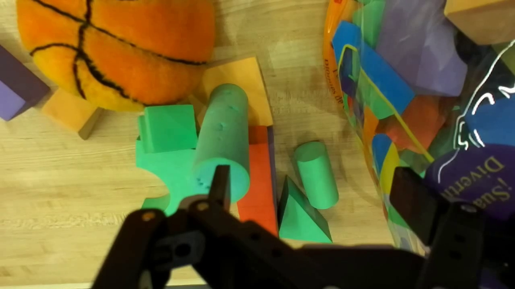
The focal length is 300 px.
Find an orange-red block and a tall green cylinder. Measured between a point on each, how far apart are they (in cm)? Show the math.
Orange-red block: at (256, 205), depth: about 29.3 cm
Tall green cylinder: at (222, 145), depth: about 18.4 cm
Gap in the image plane: about 6.3 cm
Depth gap = 29.3 - 18.4 = 10.9 cm
Distance = sqrt(gap in the image plane^2 + depth gap^2) = sqrt(6.3^2 + 10.9^2) = 12.6 cm
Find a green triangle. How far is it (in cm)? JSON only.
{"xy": [303, 223], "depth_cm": 35.6}
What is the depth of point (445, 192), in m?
0.126
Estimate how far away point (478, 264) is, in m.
0.080
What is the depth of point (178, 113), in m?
0.233
